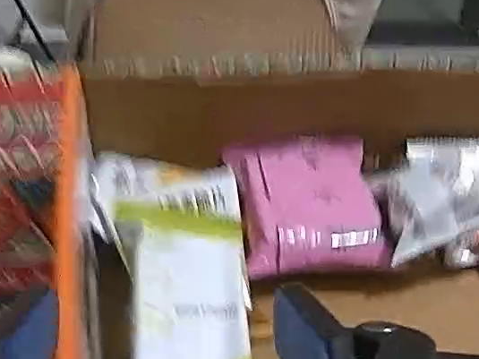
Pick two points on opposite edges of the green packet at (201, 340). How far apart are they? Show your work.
Actual size ≈ 4.3 cm
Opposite edges: (133, 344), (249, 338)
Size in pixels = sqrt((249 - 133)^2 + (344 - 338)^2) = 116 px
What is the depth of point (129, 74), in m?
0.327
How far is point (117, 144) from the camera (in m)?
0.346
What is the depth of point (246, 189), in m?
0.336
